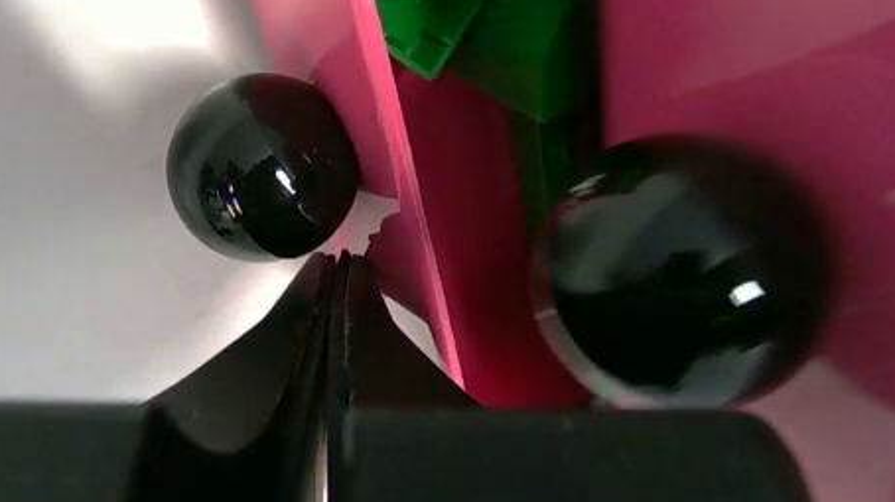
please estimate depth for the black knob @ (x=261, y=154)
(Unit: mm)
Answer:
113
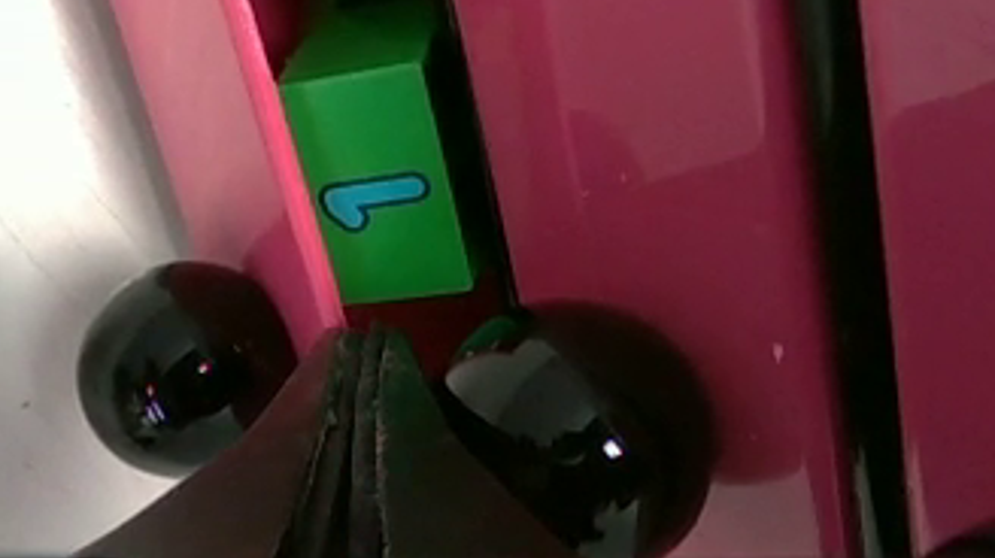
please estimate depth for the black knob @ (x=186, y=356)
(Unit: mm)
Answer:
158
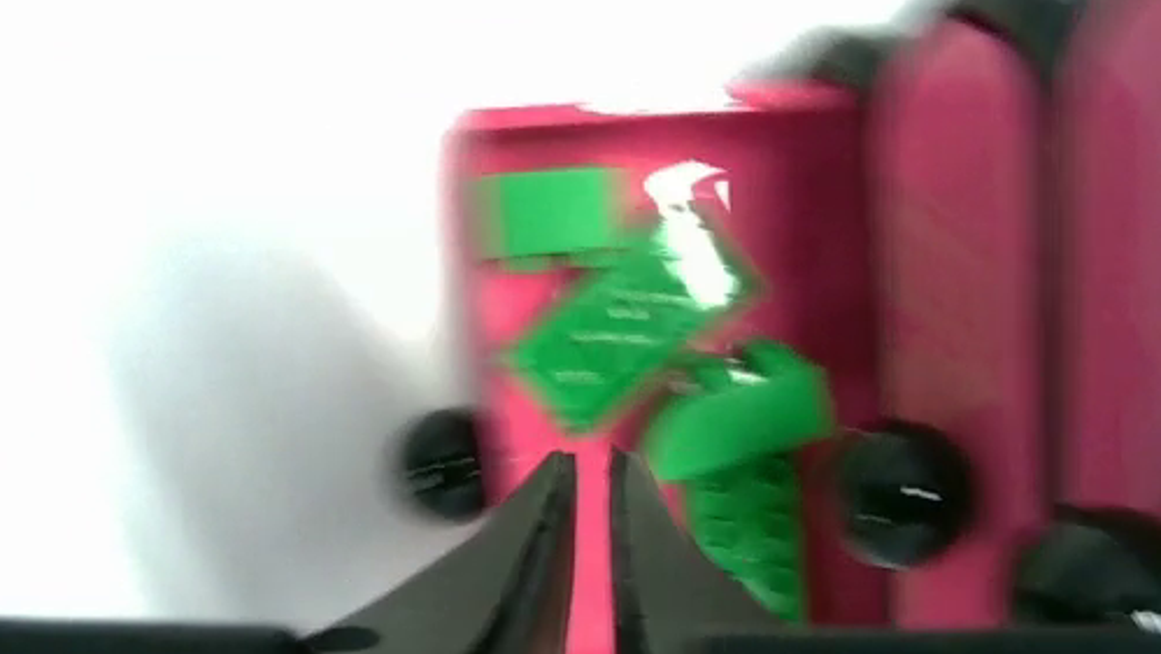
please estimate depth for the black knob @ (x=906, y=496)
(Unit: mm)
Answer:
172
